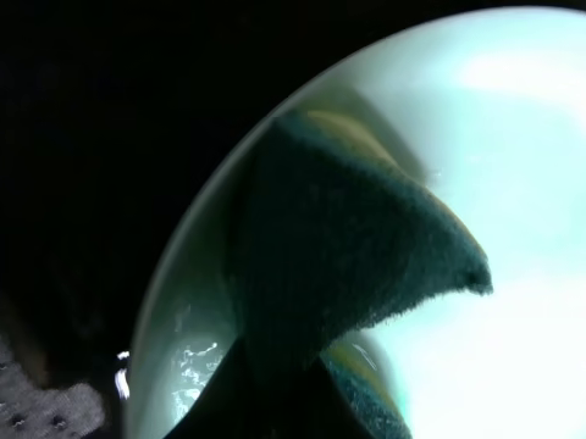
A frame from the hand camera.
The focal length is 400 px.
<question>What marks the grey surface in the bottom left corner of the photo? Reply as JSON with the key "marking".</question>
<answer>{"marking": "small dark round spots"}</answer>
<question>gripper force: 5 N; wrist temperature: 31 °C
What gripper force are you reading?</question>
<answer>5 N</answer>
<question>Quick one: depth of the spot at pixel (264, 114)? Give it in m. No need to be exact. Format: JSON</question>
<answer>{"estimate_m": 0.09}</answer>
<question>how far away is the spot at pixel (214, 259) from the camera in this shot
Give it in m. No need to be exact. Format: JSON</question>
<answer>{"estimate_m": 0.09}</answer>
<question>camera distance: the spot at pixel (534, 122) less than the sponge at (354, 245)? Format: JSON</question>
<answer>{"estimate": false}</answer>
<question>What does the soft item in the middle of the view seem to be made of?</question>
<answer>It seems to be made of foam with a rough, fibrous scouring layer.</answer>
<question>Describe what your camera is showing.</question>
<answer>A dark green and yellow sponge is pressed against a pale, rounded dish, with a dark background and a bit of grey spotted surface at the lower left.</answer>
<question>Range to the spot at pixel (28, 374)? Give it in m. No need to be exact. Format: JSON</question>
<answer>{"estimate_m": 0.09}</answer>
